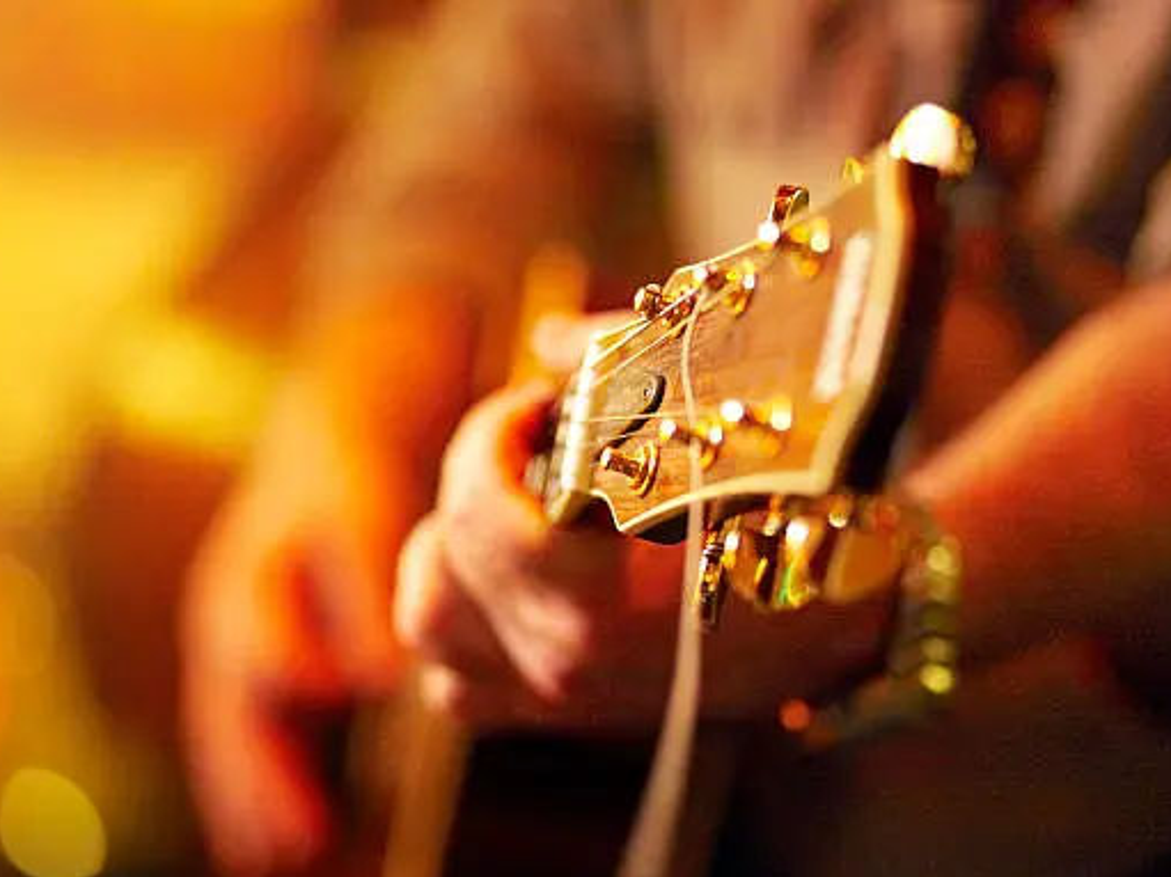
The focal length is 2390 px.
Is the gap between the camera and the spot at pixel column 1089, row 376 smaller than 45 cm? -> nope
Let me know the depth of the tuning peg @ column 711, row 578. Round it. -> approx. 63 cm
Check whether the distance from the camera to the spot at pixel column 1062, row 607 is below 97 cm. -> yep
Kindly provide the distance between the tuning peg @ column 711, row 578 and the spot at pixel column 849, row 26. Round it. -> approx. 29 cm
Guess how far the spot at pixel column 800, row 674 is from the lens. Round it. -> approx. 74 cm
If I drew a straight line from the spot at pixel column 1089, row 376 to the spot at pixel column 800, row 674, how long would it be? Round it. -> approx. 13 cm
